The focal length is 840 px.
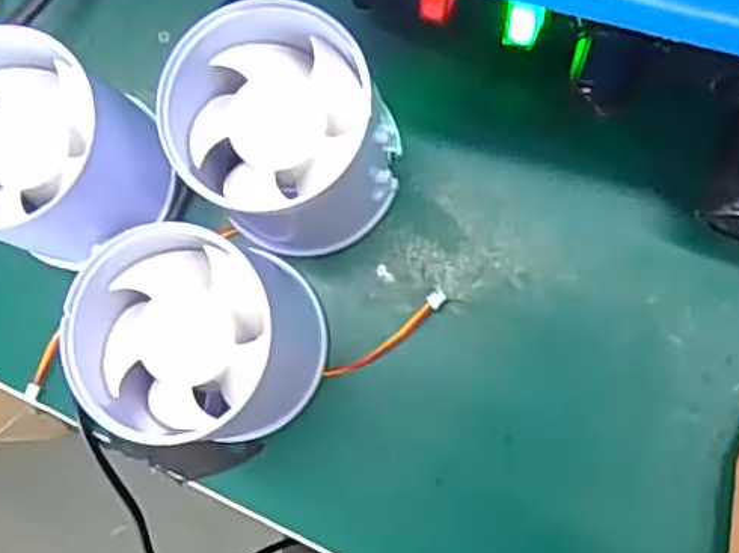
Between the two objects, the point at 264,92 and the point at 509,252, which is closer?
the point at 264,92

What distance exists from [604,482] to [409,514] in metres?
0.054

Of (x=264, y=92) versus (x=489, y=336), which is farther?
(x=489, y=336)

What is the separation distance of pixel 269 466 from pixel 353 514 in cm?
2.8

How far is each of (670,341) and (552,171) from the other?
0.057 metres

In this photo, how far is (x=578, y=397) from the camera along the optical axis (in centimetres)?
23.0

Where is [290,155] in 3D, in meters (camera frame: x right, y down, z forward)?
(-0.020, -0.030, 0.211)

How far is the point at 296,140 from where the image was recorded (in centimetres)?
21.1

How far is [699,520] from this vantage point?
0.730 ft

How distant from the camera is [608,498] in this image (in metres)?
0.228

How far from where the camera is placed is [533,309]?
23.4cm

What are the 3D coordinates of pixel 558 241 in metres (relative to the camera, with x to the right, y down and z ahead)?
(0.053, -0.010, 0.236)

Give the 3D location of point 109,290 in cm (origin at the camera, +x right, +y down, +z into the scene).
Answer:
(-6.5, 0.3, 21.0)

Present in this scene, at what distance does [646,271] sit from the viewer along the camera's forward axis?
0.761ft

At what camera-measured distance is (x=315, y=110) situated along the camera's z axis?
21.2 cm

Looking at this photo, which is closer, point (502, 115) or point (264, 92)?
point (264, 92)

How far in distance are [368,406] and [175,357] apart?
0.198 ft

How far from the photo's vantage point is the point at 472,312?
0.774ft

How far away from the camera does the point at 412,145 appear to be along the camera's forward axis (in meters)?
0.244

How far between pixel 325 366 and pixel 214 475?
0.044 meters

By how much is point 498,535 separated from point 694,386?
67 mm
